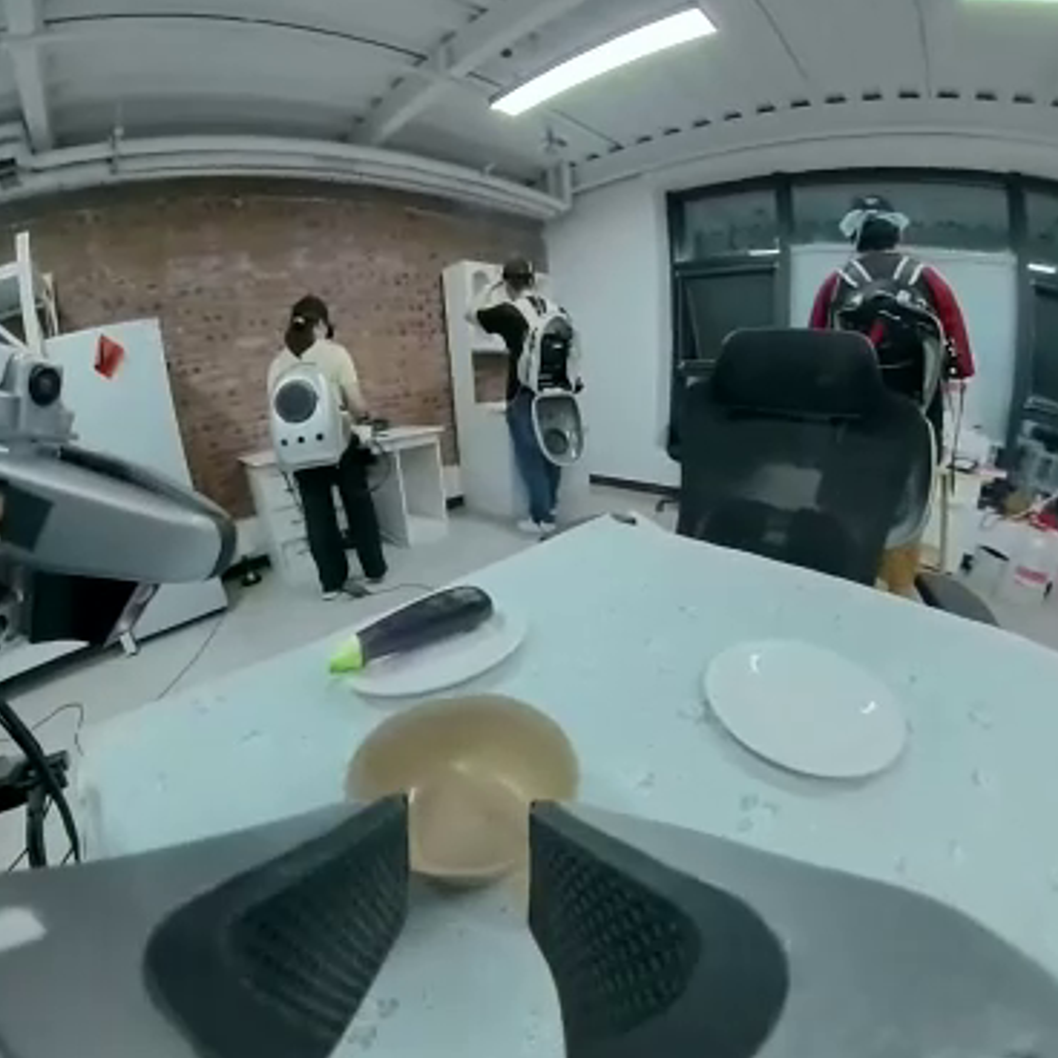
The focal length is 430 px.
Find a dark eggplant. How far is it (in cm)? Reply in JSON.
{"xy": [421, 628], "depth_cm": 37.2}
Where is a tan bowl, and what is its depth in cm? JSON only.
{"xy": [464, 763], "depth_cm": 24.6}
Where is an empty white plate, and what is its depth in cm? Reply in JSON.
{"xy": [803, 708], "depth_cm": 26.3}
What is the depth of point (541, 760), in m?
0.225
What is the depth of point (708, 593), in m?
0.438
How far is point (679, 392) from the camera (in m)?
3.341
